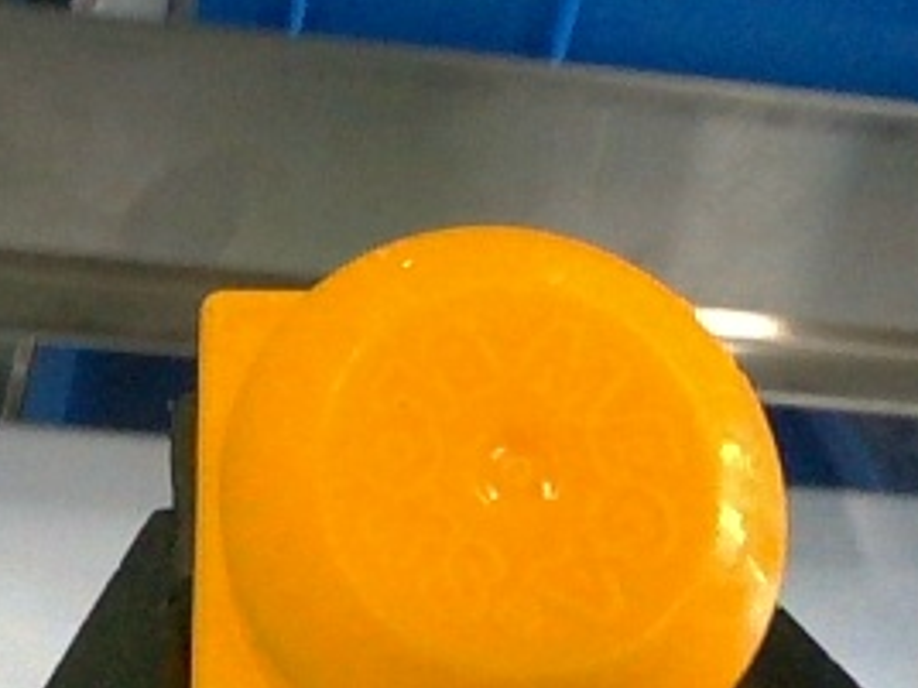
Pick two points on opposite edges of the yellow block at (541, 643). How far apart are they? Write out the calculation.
Real size ≈ 3.0 cm
Opposite edges: (195, 634), (754, 649)
Apparent size = √((754 - 195)² + (649 - 634)²) = 559 px
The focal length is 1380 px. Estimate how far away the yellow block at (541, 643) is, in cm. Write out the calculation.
Distance from the camera = focal length · real size / apparent size = 1380 · 3.0 / 559 = 7.4 cm
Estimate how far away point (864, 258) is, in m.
0.367
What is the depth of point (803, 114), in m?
0.341
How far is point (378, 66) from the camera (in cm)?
33.4
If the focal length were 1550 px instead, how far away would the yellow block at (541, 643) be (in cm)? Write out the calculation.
Distance from the camera = focal length · real size / apparent size = 1550 · 3.0 / 559 = 8.3 cm
